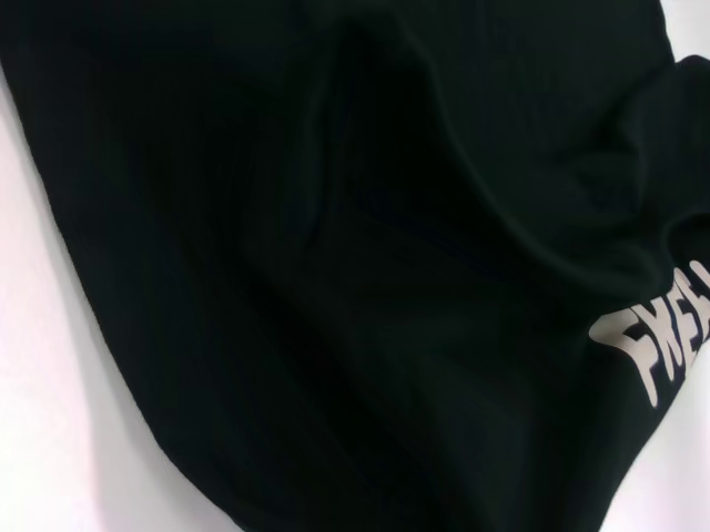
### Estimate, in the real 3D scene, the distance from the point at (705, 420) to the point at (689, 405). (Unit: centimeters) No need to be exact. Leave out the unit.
2

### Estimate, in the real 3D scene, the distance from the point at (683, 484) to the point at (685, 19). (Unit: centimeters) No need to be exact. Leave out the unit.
41

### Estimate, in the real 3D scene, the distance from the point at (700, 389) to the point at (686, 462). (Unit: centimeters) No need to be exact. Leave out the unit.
6

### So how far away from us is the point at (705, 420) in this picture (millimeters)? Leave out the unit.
451

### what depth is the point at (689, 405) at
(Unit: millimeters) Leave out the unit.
441

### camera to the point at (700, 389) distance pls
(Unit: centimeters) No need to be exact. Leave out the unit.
46

